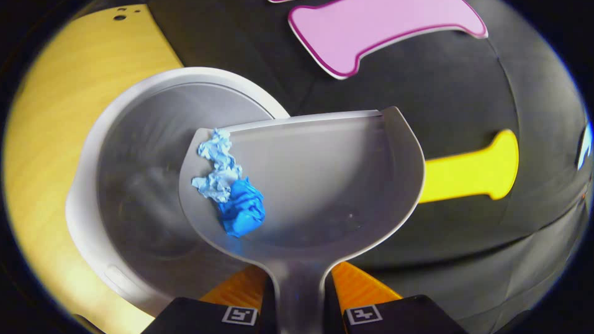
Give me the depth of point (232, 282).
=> 0.093 m
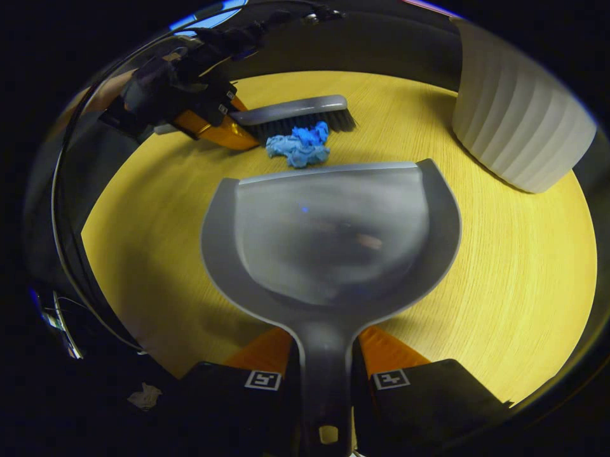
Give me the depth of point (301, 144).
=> 0.198 m
